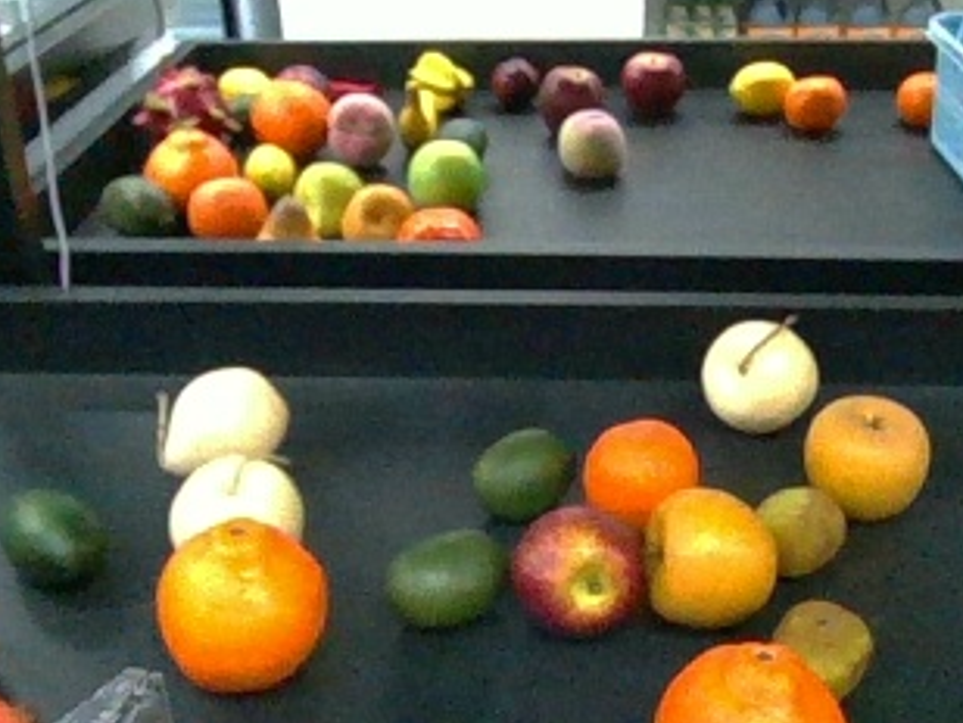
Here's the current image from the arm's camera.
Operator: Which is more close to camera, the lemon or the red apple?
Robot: the red apple
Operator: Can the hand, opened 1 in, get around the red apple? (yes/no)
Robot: no
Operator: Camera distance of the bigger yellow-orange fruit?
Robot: 28.9 in
